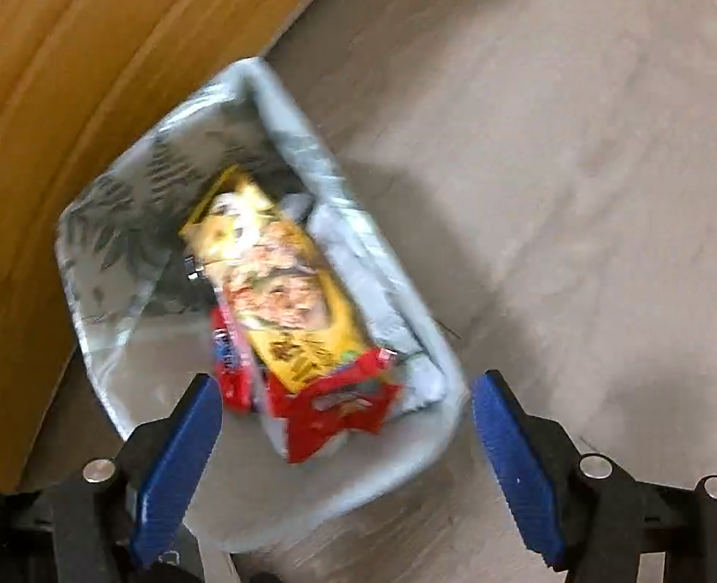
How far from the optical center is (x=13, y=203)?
0.934 feet

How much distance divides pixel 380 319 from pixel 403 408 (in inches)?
2.96

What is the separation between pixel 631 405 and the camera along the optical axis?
0.360m

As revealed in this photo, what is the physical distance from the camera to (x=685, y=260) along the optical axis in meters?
0.349

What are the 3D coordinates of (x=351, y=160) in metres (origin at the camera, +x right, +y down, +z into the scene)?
(-0.007, -0.132, 0.443)

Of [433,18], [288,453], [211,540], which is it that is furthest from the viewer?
[433,18]

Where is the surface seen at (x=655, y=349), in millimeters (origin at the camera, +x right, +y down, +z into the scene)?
(276, 58, 355)

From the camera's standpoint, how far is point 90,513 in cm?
6.3

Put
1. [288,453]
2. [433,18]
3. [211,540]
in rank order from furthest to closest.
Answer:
[433,18], [288,453], [211,540]

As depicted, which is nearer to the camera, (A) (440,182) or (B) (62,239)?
(B) (62,239)

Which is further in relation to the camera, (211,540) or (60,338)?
(60,338)

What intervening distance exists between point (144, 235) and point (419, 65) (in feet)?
1.051

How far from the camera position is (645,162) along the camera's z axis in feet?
1.190

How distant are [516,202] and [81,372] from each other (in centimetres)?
56.7

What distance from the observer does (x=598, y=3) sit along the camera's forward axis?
375 millimetres

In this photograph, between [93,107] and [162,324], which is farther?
[162,324]

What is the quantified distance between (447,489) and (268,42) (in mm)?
485

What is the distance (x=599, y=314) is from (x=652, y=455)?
0.500 ft

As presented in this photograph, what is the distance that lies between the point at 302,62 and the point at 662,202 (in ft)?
1.339

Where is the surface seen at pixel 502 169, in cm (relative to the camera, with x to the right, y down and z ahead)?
(13.7, -11.4, 40.4)

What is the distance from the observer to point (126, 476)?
74 millimetres

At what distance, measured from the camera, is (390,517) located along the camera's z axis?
1.365ft

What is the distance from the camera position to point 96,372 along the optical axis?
0.284m
